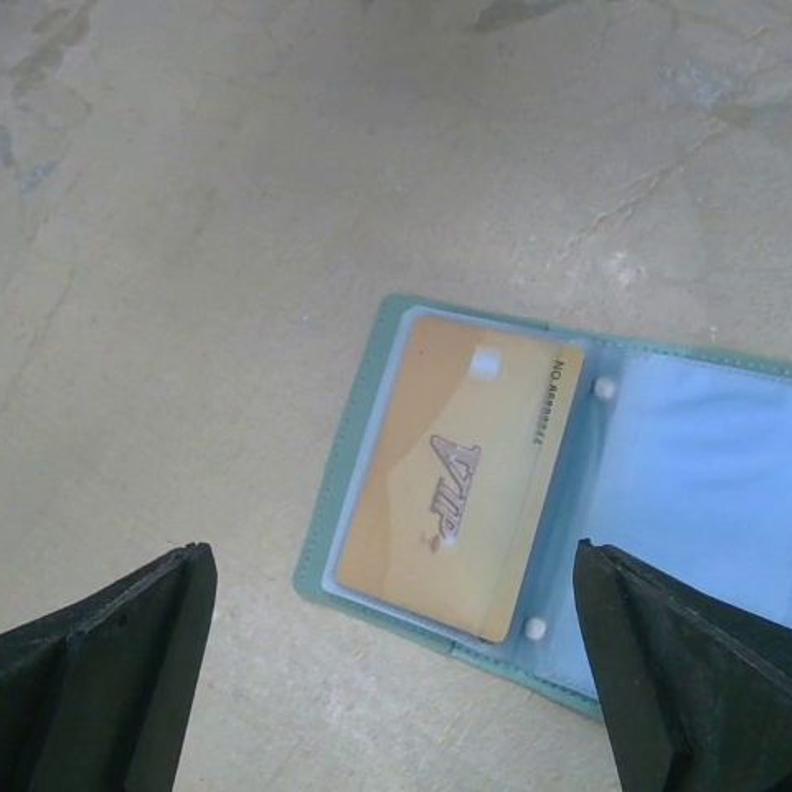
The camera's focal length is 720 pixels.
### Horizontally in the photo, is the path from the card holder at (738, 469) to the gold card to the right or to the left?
left

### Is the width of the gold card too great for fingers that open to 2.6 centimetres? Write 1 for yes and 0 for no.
1

